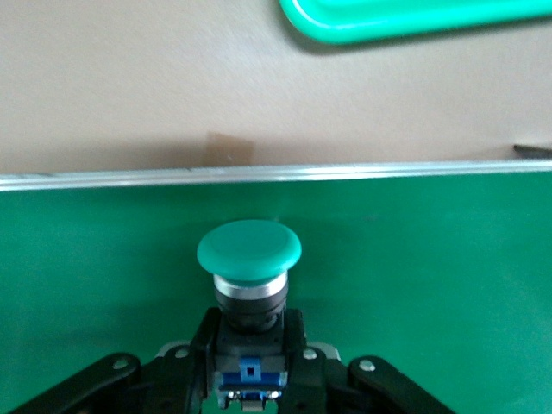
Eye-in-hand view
Prompt: Looking at this photo, what's the depth of the green-capped button at column 249, row 251?
A: 0.434 m
B: 0.125 m
C: 0.233 m
Response: B

Prompt: With the point at column 169, row 325 as zero, what's the depth of the point at column 428, row 162?
A: 0.059 m
B: 0.027 m
C: 0.040 m
Response: A

Prompt: Answer this for the image: the point at column 523, row 323 closer to the camera than the point at column 29, row 276?
A: No
B: Yes
Response: A

Prompt: Please tell me the depth of the point at column 501, row 310 as seen from the camera.
A: 0.049 m
B: 0.174 m
C: 0.075 m
D: 0.114 m
Response: B

